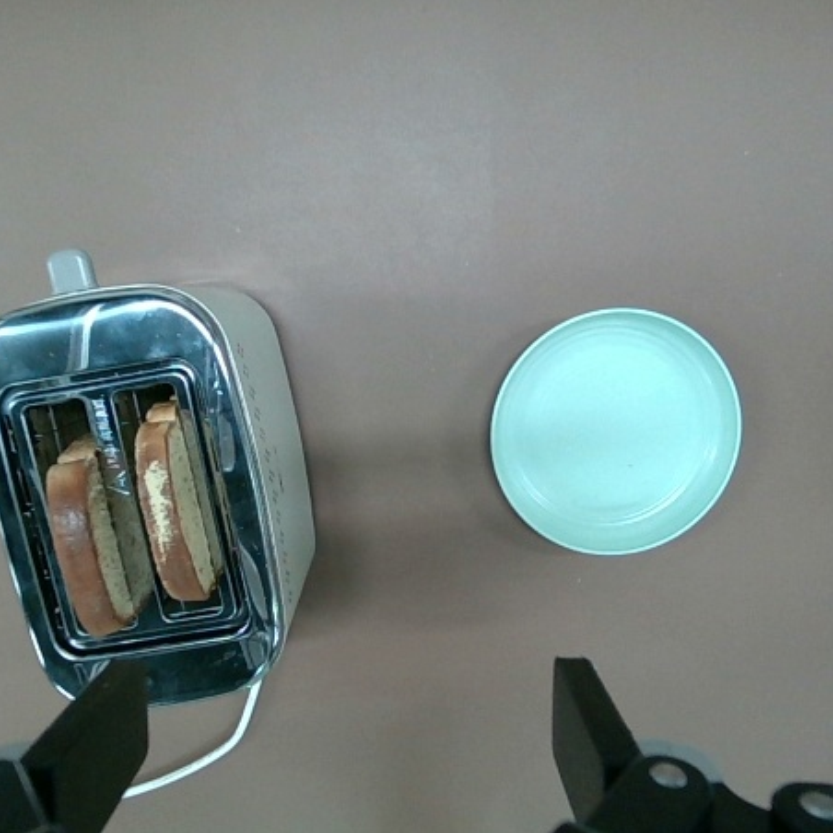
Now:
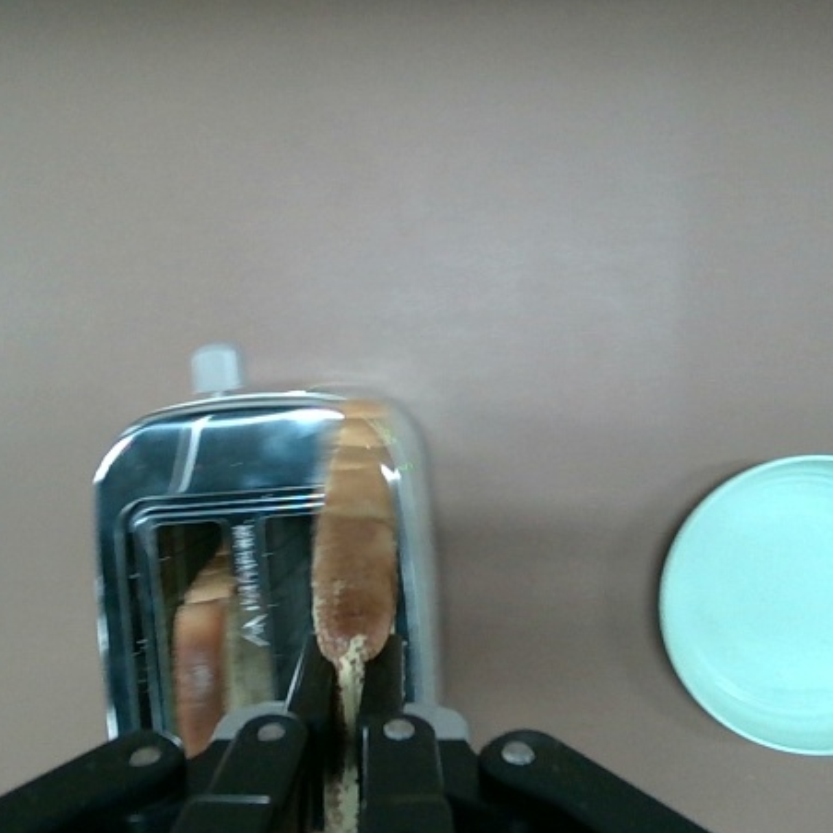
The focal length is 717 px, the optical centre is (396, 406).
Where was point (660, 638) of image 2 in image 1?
[495, 477]
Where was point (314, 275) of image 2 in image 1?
[165, 182]
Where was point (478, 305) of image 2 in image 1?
[316, 199]
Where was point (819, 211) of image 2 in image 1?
[607, 92]
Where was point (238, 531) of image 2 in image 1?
[96, 404]
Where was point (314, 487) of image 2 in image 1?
[154, 361]
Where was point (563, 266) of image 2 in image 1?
[388, 158]
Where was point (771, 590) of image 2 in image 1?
[584, 427]
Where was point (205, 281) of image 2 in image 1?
[65, 195]
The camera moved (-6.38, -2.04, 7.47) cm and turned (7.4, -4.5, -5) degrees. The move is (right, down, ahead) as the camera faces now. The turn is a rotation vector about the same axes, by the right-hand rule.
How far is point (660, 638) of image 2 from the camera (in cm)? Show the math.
Match in image 1: (495, 477)
Lens distortion: small
Corrected for the turn = (495, 477) rotated by (-7.4, 4.5, 5) degrees = (545, 585)
Shift in x = 545 − 660 = -115 px
Pixels from centre = 545 − 396 = 149 px
Depth = (focal length × move right − pixels from centre × move ahead) ÷ shift = (717 × (-6.38) − 149 × 7.47) ÷ (-115) = (-4574.46 − 1113.03) ÷ (-115) = -5687.49 ÷ (-115) = 49.5 cm
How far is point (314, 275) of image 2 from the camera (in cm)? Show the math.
Match in image 1: (165, 182)
Lens distortion: small
Corrected for the turn = (165, 182) rotated by (-7.4, 4.5, 5) degrees = (247, 268)
Shift in x = 247 − 314 = -67 px
Pixels from centre = 247 − 396 = -149 px
Depth = (focal length × move right − pixels from centre × move ahead) ÷ shift = (717 × (-6.38) − (-149) × 7.47) ÷ (-67) = (-4574.46 − (-1113.03)) ÷ (-67) = -3461.43 ÷ (-67) = 51.7 cm
